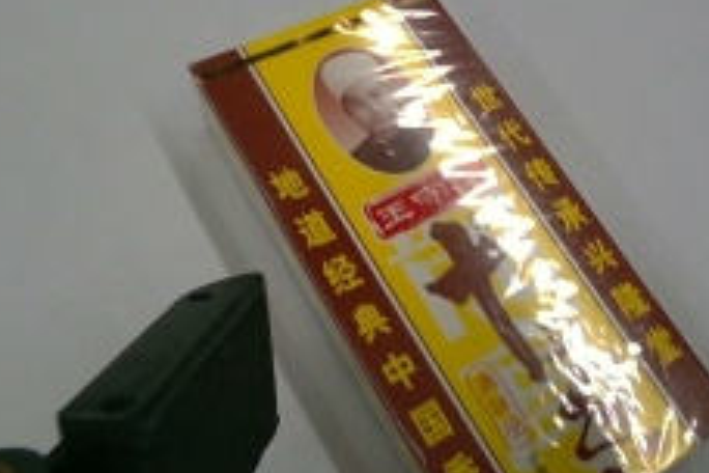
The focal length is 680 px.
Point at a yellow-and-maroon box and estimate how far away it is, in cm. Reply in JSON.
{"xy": [545, 390], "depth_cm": 12.7}
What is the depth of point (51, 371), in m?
0.138
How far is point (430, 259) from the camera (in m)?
0.133
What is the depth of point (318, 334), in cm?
15.1
